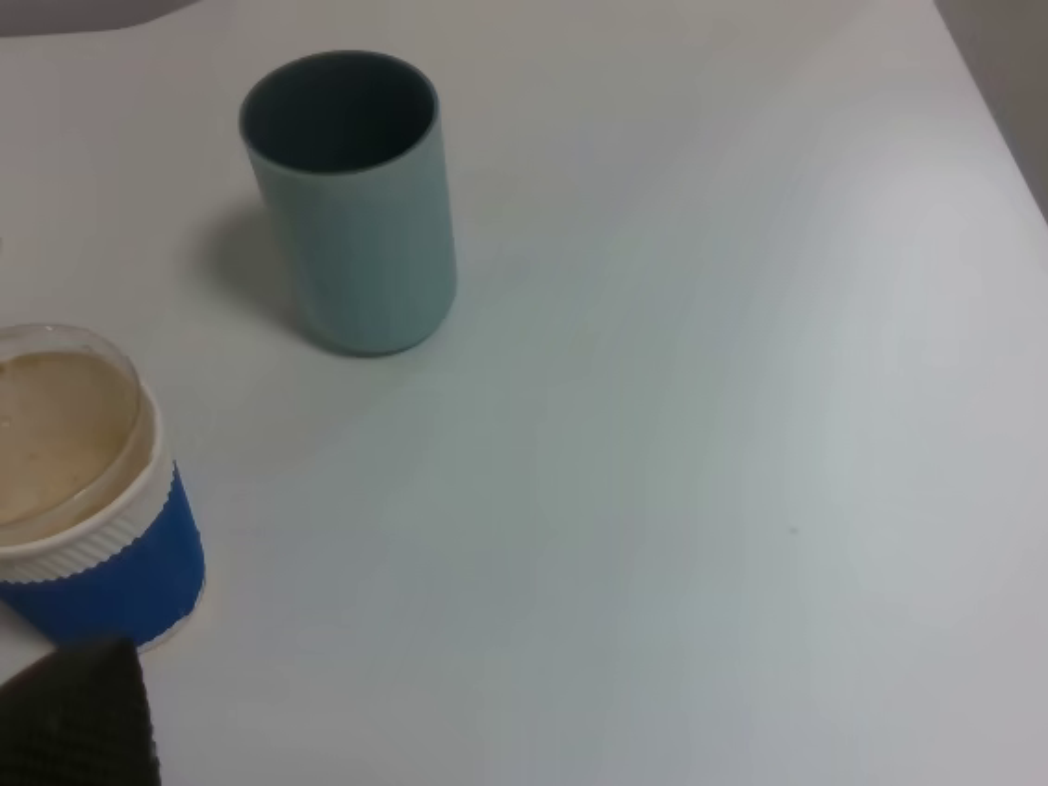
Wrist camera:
check: width of the teal cup at pixel (353, 199) < 110 mm?
(A) Yes (B) No
A

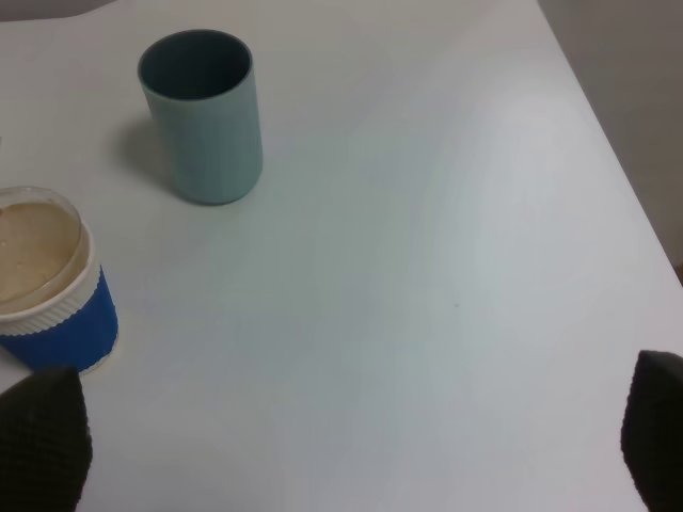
check: width of the teal blue-green plastic cup at pixel (204, 115) < 200 mm?
(A) No (B) Yes
B

